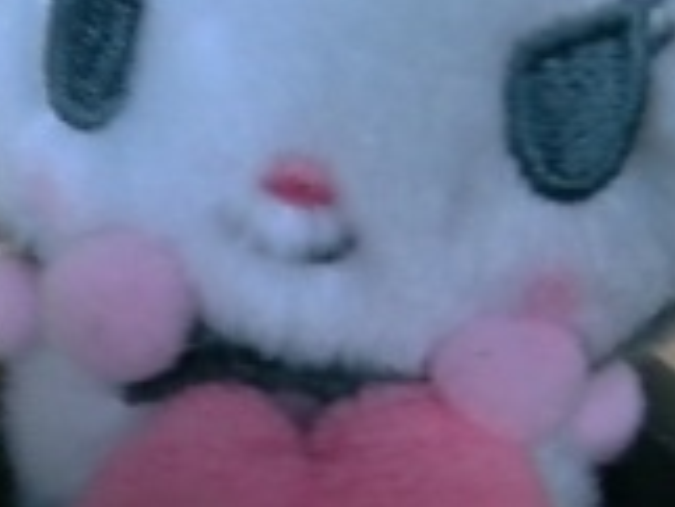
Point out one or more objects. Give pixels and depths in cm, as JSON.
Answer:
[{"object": "white plush toy", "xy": [320, 266], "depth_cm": 6.2}]

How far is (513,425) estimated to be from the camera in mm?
62

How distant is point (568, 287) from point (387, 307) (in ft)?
0.04

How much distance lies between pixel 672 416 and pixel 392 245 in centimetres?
3.4

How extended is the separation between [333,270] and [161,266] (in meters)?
0.01

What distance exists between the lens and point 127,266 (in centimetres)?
6.1

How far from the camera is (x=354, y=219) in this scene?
61 millimetres

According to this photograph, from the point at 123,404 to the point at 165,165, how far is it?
0.02 m

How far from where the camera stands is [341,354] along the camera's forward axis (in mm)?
63

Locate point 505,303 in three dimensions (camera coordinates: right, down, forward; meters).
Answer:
(0.011, 0.004, 0.064)

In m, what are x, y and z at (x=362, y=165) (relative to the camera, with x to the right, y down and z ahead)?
(0.001, -0.006, 0.061)

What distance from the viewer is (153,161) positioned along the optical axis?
61 mm

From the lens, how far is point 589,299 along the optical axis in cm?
6.6

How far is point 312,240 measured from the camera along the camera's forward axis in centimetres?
6.1

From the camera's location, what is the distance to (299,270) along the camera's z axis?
62mm
